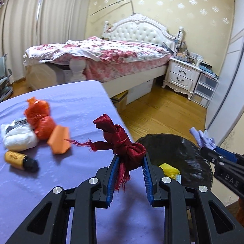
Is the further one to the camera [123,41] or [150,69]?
[123,41]

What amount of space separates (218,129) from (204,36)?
1.78m

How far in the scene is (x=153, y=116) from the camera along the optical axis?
50.51 inches

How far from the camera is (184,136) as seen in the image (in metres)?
1.09

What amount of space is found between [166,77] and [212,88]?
30.35 inches

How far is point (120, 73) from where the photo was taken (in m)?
0.94

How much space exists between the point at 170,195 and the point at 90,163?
0.420ft

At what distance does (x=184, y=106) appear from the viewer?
155.3 cm

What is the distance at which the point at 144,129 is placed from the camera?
1109 millimetres

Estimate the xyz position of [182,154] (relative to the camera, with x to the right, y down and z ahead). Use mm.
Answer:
(215, 115, 381)

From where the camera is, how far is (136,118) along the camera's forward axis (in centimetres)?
121.8

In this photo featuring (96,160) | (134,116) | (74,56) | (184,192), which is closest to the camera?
(184,192)

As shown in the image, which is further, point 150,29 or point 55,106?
point 150,29

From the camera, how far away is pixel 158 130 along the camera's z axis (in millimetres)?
1115

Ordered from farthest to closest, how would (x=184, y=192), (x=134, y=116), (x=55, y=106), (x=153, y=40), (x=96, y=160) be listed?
1. (x=153, y=40)
2. (x=134, y=116)
3. (x=55, y=106)
4. (x=96, y=160)
5. (x=184, y=192)

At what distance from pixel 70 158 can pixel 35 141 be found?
0.234 ft

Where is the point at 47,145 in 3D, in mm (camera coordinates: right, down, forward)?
(-128, 37, 176)

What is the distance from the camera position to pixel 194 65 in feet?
5.18

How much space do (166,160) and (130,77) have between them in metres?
0.89

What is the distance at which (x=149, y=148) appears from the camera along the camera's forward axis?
14.97 inches

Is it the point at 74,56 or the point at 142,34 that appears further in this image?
the point at 142,34

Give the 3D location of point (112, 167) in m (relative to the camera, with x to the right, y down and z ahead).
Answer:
(-0.008, 0.036, 0.093)

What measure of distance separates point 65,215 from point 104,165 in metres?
0.11
